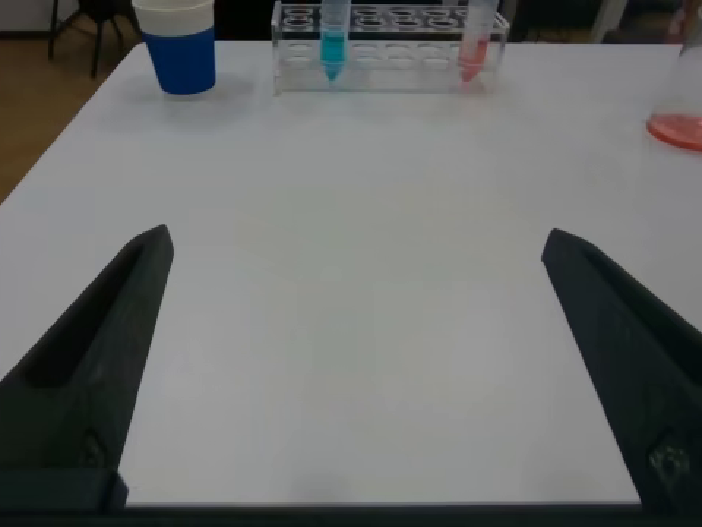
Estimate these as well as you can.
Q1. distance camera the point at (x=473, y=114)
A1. 19.1 inches

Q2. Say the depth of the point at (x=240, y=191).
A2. 14.6 inches

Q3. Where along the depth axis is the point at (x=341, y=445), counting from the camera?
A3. 8.8 inches

